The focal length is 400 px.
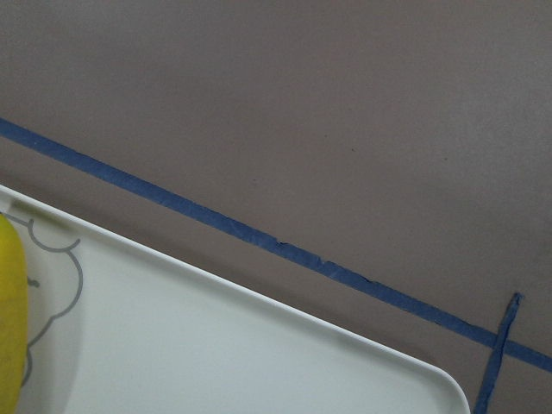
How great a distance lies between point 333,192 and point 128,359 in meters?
0.16

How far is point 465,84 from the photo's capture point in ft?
0.96

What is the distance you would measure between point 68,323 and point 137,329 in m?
0.04

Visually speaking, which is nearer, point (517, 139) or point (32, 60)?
point (32, 60)

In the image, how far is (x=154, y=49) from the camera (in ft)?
0.86

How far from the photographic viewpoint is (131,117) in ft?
0.84

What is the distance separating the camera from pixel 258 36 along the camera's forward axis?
275mm

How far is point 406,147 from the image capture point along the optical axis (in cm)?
27.8

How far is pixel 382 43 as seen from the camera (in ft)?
0.94

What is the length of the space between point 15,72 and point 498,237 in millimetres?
336

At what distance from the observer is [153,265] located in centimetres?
24.2

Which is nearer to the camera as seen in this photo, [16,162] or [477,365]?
[16,162]

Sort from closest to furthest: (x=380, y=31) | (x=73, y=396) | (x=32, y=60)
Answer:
(x=73, y=396)
(x=32, y=60)
(x=380, y=31)

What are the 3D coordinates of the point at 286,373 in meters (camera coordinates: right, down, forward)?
(0.006, 0.100, 0.245)

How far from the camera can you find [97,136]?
0.820ft

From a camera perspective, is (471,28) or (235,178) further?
(471,28)

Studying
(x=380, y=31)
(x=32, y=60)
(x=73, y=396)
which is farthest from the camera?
(x=380, y=31)

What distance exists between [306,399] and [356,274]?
83 mm

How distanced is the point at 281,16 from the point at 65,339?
24.8 cm

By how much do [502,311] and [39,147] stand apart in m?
0.32

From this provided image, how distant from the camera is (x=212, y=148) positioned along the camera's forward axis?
0.26 m

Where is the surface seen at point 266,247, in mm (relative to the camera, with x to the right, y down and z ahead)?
(-6, 24, 255)

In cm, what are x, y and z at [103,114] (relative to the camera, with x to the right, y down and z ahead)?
(-10.9, -6.0, 25.3)
